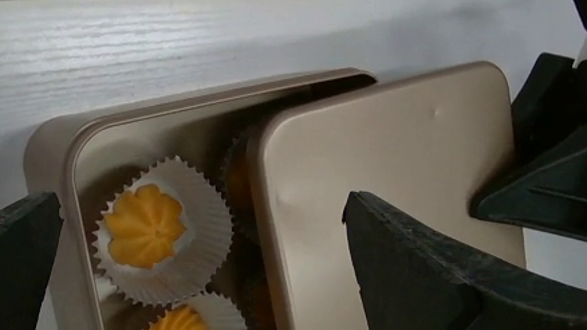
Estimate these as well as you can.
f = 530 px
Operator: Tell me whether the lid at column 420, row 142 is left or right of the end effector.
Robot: right
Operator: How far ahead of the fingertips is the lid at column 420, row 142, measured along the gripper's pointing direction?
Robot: roughly 9.9 cm
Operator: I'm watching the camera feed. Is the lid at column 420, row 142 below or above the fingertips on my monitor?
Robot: above
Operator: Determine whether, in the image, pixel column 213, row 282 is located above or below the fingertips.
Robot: below
